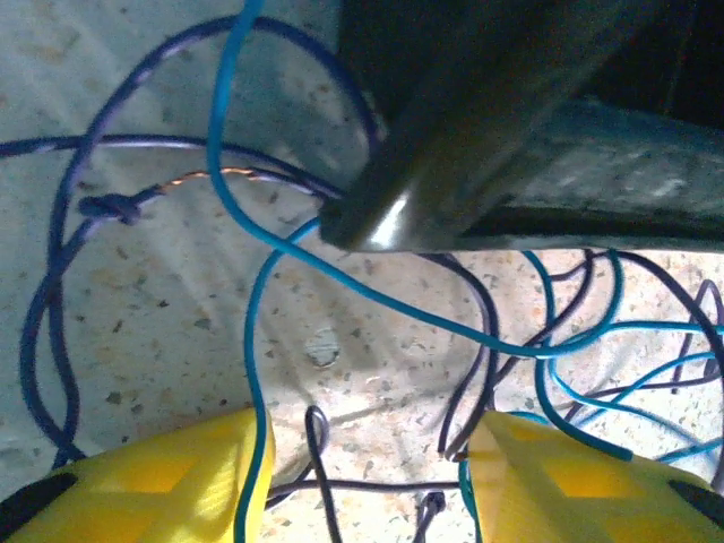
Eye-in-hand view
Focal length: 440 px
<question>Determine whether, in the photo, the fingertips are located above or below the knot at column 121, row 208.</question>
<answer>below</answer>
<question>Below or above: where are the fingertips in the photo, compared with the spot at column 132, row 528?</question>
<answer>above</answer>
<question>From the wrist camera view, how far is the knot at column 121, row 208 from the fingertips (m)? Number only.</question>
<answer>0.064</answer>
